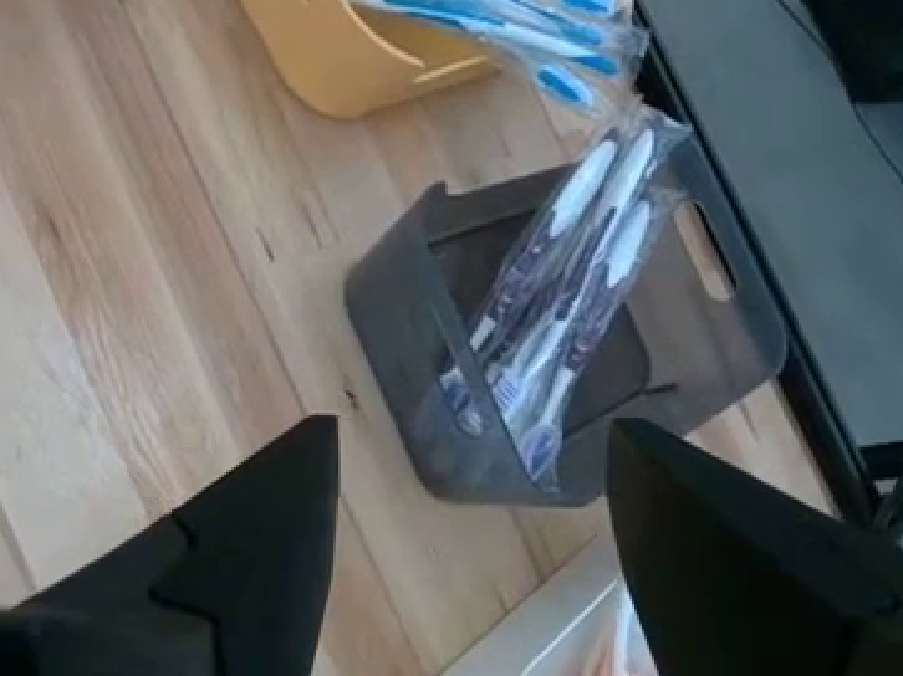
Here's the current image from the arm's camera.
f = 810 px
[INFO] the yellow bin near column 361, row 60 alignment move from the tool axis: 27 millimeters left / 36 millimeters up.
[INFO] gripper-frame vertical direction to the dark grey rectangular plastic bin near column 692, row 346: Down.
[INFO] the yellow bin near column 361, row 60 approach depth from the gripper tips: 263 millimeters.
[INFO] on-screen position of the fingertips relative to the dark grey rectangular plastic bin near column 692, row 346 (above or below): Below.
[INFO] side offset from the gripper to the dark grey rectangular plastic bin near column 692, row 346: 149 millimeters right.
